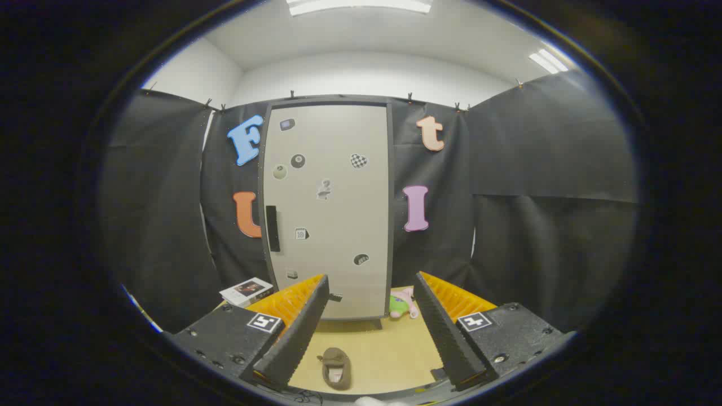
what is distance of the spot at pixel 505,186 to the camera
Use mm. Depth: 848 mm.
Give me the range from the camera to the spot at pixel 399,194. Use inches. The depth is 43.7 in.
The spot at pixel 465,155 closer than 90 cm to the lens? no
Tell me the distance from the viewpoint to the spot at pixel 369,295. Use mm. 561 mm.
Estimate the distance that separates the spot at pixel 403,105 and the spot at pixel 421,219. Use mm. Around 915 mm.
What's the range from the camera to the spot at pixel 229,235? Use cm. 93.4 cm.
